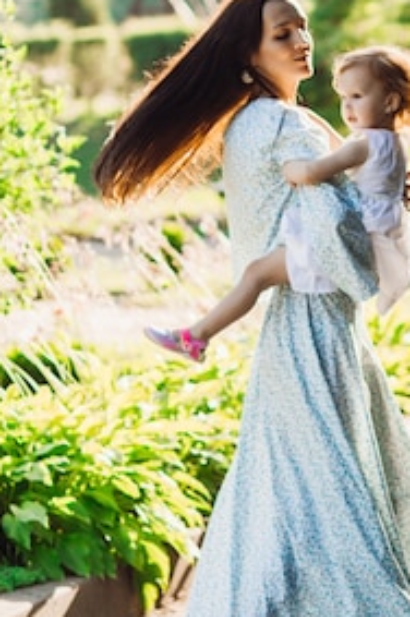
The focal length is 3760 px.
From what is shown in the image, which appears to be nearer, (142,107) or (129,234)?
(142,107)

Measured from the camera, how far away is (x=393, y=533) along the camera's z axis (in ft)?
30.3

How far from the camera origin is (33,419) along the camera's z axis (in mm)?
11791

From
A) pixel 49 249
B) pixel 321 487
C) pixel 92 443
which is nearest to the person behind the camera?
pixel 321 487

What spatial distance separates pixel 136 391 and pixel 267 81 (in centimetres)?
349

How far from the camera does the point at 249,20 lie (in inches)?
376

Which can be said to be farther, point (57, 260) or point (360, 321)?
point (57, 260)

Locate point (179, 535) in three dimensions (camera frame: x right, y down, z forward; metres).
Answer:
(-0.07, 0.68, 11.27)

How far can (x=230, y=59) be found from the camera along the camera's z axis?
950 centimetres

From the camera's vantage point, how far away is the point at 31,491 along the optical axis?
36.2ft

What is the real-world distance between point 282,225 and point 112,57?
4882 centimetres

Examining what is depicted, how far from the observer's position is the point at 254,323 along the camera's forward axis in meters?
15.4

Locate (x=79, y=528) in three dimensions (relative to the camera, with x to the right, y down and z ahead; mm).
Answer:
(-363, 638, 10917)

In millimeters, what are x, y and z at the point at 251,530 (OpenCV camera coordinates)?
(114, 542, 9175)

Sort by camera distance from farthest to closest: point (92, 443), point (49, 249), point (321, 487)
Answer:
point (49, 249) > point (92, 443) > point (321, 487)

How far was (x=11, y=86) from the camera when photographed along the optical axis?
554 inches

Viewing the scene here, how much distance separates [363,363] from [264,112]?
2.29 feet

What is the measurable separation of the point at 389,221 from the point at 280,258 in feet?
0.96

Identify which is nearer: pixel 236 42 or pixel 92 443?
pixel 236 42

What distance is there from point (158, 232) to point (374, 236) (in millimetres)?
5863

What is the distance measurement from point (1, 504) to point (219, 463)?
1575 millimetres

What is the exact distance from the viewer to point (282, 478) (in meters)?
9.18

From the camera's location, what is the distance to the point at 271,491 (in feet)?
30.0
